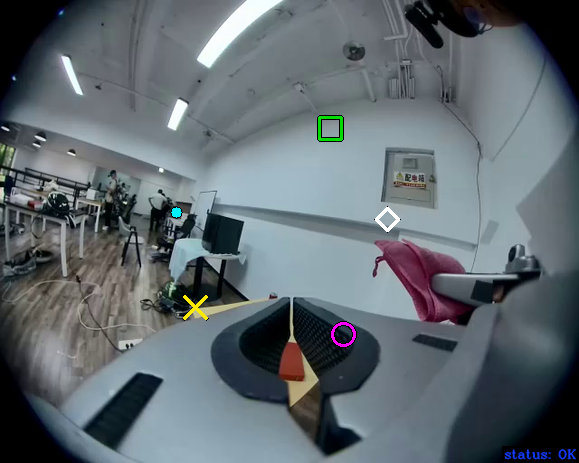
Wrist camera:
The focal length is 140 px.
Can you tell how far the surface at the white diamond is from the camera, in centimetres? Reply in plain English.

About 98cm from the camera.

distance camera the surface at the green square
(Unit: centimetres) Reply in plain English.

Somewhere near 143cm.

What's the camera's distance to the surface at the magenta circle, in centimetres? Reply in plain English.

Its depth is about 6cm.

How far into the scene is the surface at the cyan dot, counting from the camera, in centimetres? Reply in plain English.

Somewhere near 384cm.

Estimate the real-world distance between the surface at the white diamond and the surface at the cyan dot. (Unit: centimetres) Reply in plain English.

Just about 549cm.

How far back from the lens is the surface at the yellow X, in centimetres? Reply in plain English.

Roughly 143cm from the viewpoint.

